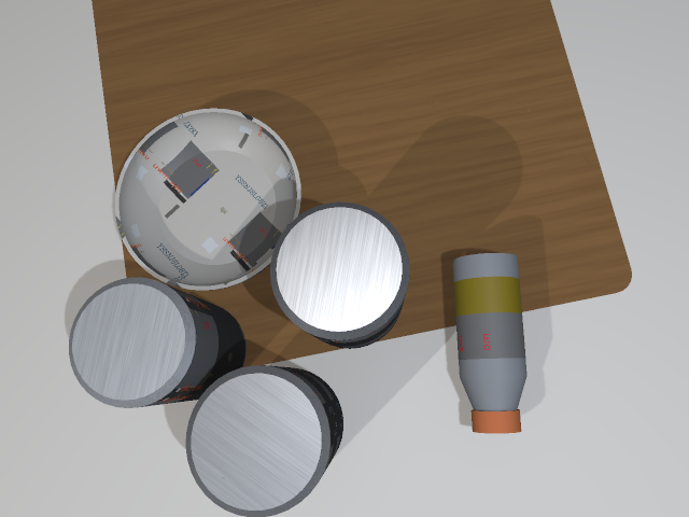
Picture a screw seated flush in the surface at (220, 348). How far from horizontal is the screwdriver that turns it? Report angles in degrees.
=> 0 deg.
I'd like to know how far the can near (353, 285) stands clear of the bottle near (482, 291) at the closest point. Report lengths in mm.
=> 33 mm.
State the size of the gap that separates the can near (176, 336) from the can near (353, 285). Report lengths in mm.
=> 41 mm.
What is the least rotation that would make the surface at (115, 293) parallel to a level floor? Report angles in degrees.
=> 2 deg.
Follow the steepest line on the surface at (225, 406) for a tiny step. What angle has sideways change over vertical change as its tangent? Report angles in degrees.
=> 90 deg.
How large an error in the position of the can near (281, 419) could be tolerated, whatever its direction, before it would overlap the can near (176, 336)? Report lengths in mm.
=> 10 mm.
